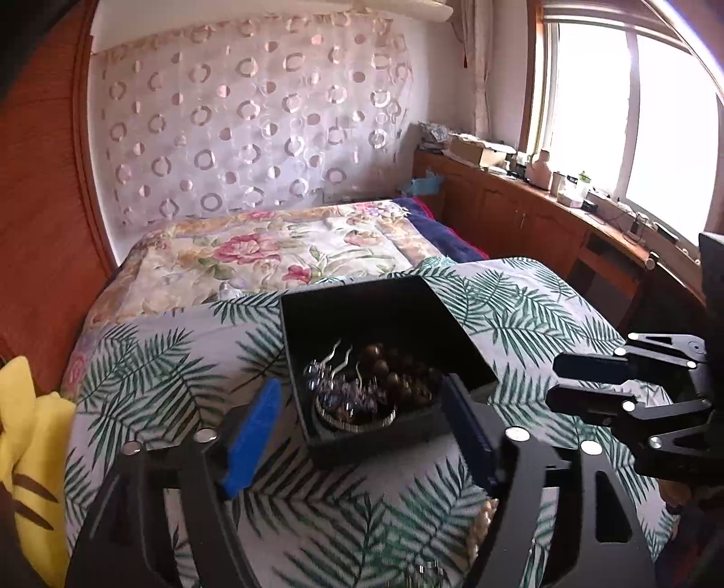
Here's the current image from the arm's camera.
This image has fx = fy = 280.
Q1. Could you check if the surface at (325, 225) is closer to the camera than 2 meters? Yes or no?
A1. Yes.

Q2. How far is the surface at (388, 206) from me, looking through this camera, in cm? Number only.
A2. 138.5

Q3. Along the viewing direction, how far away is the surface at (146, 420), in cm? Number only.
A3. 17.1

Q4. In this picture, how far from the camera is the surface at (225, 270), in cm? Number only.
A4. 85.8

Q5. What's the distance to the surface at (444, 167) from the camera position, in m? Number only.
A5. 1.751

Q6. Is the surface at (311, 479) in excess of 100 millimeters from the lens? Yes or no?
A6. Yes.

